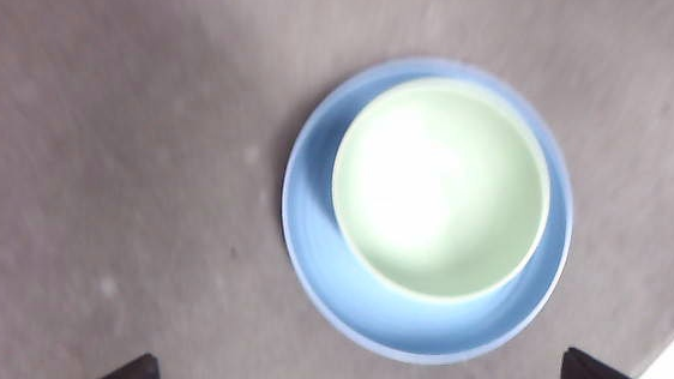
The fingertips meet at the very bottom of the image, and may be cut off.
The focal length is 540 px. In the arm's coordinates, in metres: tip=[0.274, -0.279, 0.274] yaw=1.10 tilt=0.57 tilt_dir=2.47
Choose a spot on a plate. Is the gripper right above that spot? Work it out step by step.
Plate: at (312, 248)
Spot straight below the gripper: (317, 351)
Error right in the image ~ -0.005 m
Error up in the image ~ 0.068 m
Image right, in the arm's axes = (cos(yaw), sin(yaw)) = (cos(1.10), sin(1.10)) = (0.454, 0.891)
Image up, in the arm's axes = (-sin(yaw), cos(yaw)) = (-0.891, 0.454)
Move = error right * image right + error up * image up = -0.005 * (0.454, 0.891) + 0.068 * (-0.891, 0.454) = (-0.063, 0.026) m
New position = tip + move = (0.274, -0.279) + (-0.063, 0.026) = (0.211, -0.253) m
Distance to move = sqrt((-0.063)**2 + 0.026**2) = 0.068 m
Lined up (within 0.02 m)? 0.068 >= 0.02, so no
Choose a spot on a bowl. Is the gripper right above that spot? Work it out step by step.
Bowl: at (439, 188)
Spot straight below the gripper: (317, 351)
Error right in the image ~ 0.086 m
Error up in the image ~ 0.115 m
Image right, in the arm's axes = (cos(yaw), sin(yaw)) = (cos(1.10), sin(1.10)) = (0.454, 0.891)
Image up, in the arm's axes = (-sin(yaw), cos(yaw)) = (-0.891, 0.454)
Move = error right * image right + error up * image up = 0.086 * (0.454, 0.891) + 0.115 * (-0.891, 0.454) = (-0.063, 0.129) m
New position = tip + move = (0.274, -0.279) + (-0.063, 0.129) = (0.211, -0.150) m
Distance to move = sqrt((-0.063)**2 + 0.129**2) = 0.144 m
Lined up (within 0.02 m)? 0.144 >= 0.02, so no
